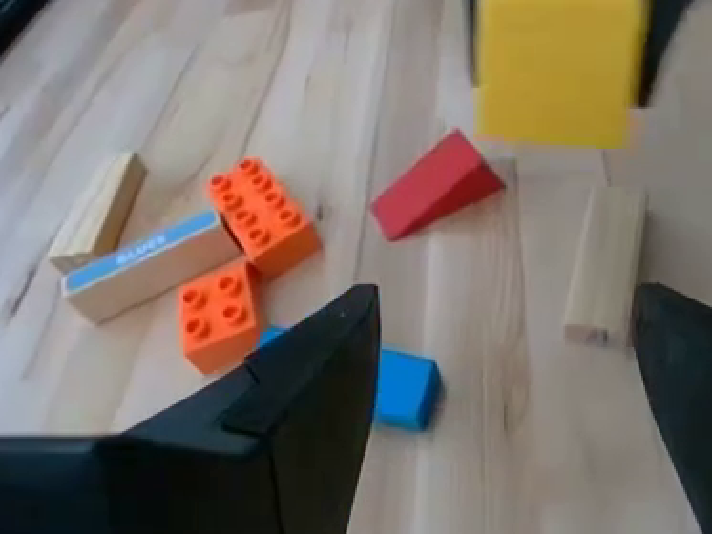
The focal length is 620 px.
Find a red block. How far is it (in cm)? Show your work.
Location: (449, 182)
Edges: (419, 161), (445, 214)
Apparent size = sqrt((445 - 419)^2 + (214 - 161)^2) = 59 px
True size ≈ 2.8 cm
Depth = focal length * true size / apparent size = 620 * 2.8 / 59 = 29.4 cm
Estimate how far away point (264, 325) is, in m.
0.269
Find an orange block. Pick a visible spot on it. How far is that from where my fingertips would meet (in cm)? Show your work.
Where the fingertips would meet: at (505, 315), depth ≈ 11.0 cm
Orange block: at (220, 317), depth ≈ 25.7 cm
Forward = object depth - fingertip depth = 25.7 - 11.0 = 14.7 cm
Right of the fingertips ≈ -10.5 cm
Down from the fingertips ≈ 2.7 cm
Total distance = sqrt(forward^2 + right^2 + down^2) = sqrt(14.7^2 + (-10.5)^2 + 2.7^2) = 18.3 cm
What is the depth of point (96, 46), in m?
0.474
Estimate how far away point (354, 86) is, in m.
0.387
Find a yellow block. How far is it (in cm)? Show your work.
Location: (560, 14)
Edges: (476, 50), (639, 62)
Apparent size = sqrt((639 - 476)^2 + (62 - 50)^2) = 163 px
True size ≈ 3.1 cm
Depth = focal length * true size / apparent size = 620 * 3.1 / 163 = 11.8 cm
